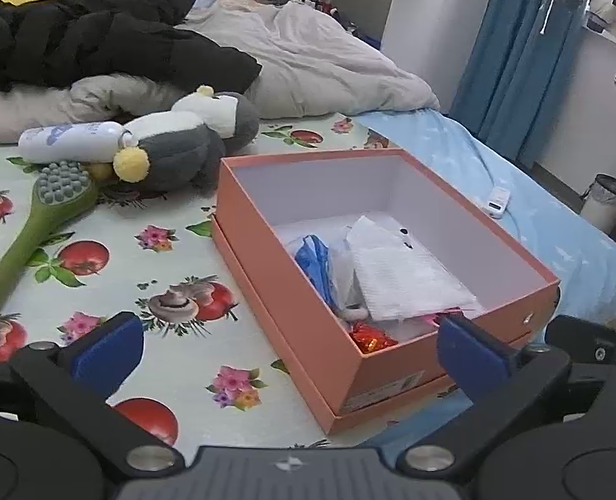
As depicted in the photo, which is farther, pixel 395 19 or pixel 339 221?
pixel 395 19

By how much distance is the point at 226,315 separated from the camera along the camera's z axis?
54.6cm

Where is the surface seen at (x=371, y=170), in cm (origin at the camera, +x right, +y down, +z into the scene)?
(9.9, -12.3, 73.1)

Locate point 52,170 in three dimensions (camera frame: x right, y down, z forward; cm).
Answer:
(-37.9, -11.2, 61.9)

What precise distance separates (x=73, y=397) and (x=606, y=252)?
103.8 centimetres

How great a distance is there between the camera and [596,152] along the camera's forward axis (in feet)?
7.248

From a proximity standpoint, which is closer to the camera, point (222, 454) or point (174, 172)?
point (222, 454)

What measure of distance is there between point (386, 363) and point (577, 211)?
7.598ft

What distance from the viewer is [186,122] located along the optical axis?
0.696m

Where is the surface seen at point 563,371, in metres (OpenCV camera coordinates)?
(0.052, 0.026, 0.085)

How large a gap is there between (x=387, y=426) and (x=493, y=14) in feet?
8.625

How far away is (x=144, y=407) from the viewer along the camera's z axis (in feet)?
1.388

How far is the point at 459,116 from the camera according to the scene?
2.759m

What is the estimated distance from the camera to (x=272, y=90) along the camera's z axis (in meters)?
0.962

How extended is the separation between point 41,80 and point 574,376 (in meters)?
0.958

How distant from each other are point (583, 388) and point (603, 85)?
104.36 inches

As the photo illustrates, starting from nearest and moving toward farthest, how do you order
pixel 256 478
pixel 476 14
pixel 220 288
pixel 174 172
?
pixel 256 478 < pixel 220 288 < pixel 174 172 < pixel 476 14

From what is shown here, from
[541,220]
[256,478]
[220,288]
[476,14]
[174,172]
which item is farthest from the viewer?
[476,14]

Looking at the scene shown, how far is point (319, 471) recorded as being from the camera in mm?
61

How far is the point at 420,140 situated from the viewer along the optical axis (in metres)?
1.093

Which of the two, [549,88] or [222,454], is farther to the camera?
[549,88]

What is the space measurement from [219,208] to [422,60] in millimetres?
2135

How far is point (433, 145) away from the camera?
42.31 inches
